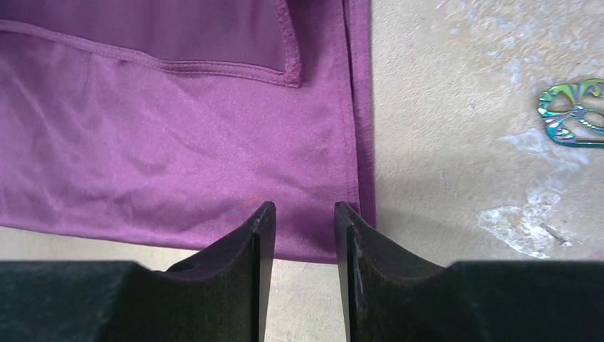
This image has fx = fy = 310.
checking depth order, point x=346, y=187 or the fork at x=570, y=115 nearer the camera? The fork at x=570, y=115
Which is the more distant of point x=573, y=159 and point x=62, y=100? Point x=62, y=100
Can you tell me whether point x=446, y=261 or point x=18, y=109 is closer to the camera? Point x=446, y=261
